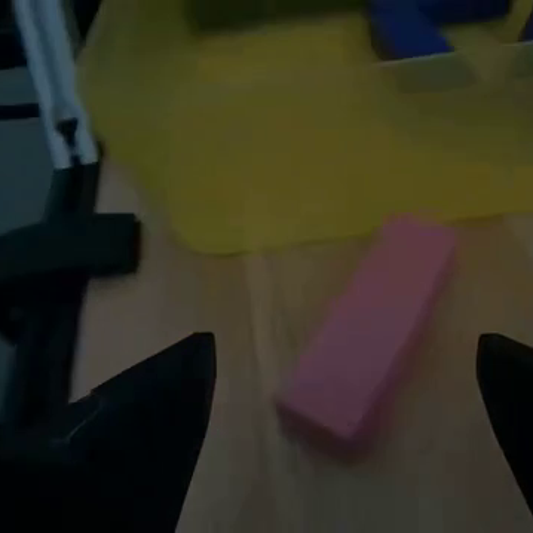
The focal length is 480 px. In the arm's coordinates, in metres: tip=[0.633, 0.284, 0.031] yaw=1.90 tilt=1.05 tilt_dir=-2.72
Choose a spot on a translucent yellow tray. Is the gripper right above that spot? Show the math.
Translucent yellow tray: at (420, 132)
Spot straight below the gripper: (357, 392)
Error right in the picture ~ 0.025 m
Error up in the picture ~ 0.065 m
Picture right, in the arm's axes = (cos(yaw), sin(yaw)) = (cos(1.90), sin(1.90)) = (-0.323, 0.946)
Picture up, in the arm's axes = (-sin(yaw), cos(yaw)) = (-0.946, -0.323)
Move = error right * picture right + error up * picture up = 0.025 * (-0.323, 0.946) + 0.065 * (-0.946, -0.323) = (-0.070, 0.003) m
New position = tip + move = (0.633, 0.284) + (-0.070, 0.003) = (0.563, 0.287) m
Length of the move = sqrt((-0.070)**2 + 0.003**2) = 0.070 m
Lined up (within 0.02 m)? 0.070 >= 0.02, so no
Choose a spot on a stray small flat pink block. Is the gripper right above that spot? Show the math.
Stray small flat pink block: at (367, 325)
Spot straight below the gripper: (357, 392)
Error right in the picture ~ 0.004 m
Error up in the picture ~ 0.021 m
Picture right, in the arm's axes = (cos(yaw), sin(yaw)) = (cos(1.90), sin(1.90)) = (-0.323, 0.946)
Picture up, in the arm's axes = (-sin(yaw), cos(yaw)) = (-0.946, -0.323)
Move = error right * picture right + error up * picture up = 0.004 * (-0.323, 0.946) + 0.021 * (-0.946, -0.323) = (-0.021, -0.003) m
New position = tip + move = (0.633, 0.284) + (-0.021, -0.003) = (0.612, 0.281) m
Length of the move = sqrt((-0.021)**2 + (-0.003)**2) = 0.021 m
Lined up (within 0.02 m)? 0.021 >= 0.02, so no
